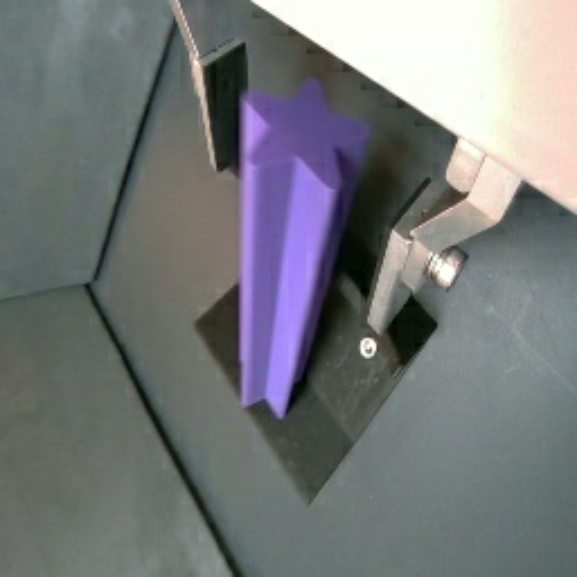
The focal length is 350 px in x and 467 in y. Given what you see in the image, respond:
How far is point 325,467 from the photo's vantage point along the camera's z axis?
8.52 inches

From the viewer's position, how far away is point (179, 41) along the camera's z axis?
29.1 centimetres

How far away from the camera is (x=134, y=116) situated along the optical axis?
1.031 feet

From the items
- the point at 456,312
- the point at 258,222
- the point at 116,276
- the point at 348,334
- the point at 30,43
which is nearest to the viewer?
the point at 258,222

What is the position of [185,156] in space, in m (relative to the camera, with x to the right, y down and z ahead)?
(-0.081, -0.084, 0.297)

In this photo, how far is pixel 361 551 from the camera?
0.763 feet

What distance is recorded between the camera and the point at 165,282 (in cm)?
32.2

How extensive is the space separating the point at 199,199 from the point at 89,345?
183 millimetres

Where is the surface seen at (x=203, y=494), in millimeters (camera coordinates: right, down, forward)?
(-70, 139, 315)

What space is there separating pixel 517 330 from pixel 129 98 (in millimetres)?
319

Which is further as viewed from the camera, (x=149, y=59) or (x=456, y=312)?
(x=149, y=59)

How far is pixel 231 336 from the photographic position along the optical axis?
0.248 m

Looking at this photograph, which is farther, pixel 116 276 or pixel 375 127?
pixel 116 276

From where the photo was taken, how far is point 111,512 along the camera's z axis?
30.7 cm

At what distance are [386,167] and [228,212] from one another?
12.4 centimetres

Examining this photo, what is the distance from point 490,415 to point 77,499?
332mm

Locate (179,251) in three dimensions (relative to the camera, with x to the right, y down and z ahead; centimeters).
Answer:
(-9.1, -2.5, 31.0)

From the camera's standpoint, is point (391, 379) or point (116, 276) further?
point (116, 276)

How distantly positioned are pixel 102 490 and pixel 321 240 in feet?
0.992

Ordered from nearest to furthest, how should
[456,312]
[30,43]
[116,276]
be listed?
1. [456,312]
2. [30,43]
3. [116,276]

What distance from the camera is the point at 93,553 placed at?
0.296 m

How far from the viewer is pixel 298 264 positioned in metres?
0.132

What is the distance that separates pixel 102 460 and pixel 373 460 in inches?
9.79
